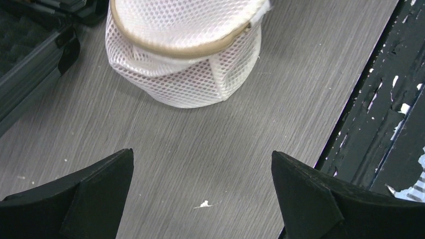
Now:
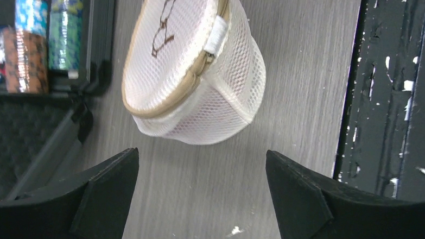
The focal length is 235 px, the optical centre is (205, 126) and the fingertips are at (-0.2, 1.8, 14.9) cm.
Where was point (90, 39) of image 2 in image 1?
out of view
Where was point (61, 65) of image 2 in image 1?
out of view
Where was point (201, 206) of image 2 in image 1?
[176, 173]
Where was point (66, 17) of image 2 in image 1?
out of view
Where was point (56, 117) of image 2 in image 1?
[34, 34]
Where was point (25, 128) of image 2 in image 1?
out of view
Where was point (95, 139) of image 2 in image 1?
[74, 74]
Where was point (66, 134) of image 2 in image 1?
[45, 58]
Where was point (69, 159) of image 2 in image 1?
[43, 89]
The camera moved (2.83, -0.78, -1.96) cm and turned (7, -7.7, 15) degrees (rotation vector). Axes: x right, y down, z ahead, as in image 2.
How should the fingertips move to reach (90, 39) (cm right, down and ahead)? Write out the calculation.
In image 1: out of view, so can't triangulate
Depth by eye ≈ 28.8 cm
Right of the camera = (x - centre x) × depth / focal length = (90 - 205) × 28.8 / 235 = -14.1 cm
Down from the camera = (y - centre y) × depth / focal length = (39 - 126) × 28.8 / 235 = -10.7 cm
From the fingertips = (right, down, depth) - fingertips = (-14.1, -10.7, 28.8) - (-0.2, 1.8, 14.9) = (-13.9, -12.5, 13.9) cm
Between the fingers? no
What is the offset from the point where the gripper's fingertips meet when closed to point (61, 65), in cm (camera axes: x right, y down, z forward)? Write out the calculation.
In image 1: out of view, so can't triangulate
Depth by eye ≈ 28.1 cm
Right of the camera ≈ -17.4 cm
Down from the camera ≈ -7.4 cm
From the fingertips = (right, down, depth) - fingertips = (-17.4, -7.4, 28.1) - (-0.2, 1.8, 14.9) = (-17.2, -9.2, 13.2) cm
Between the fingers? no
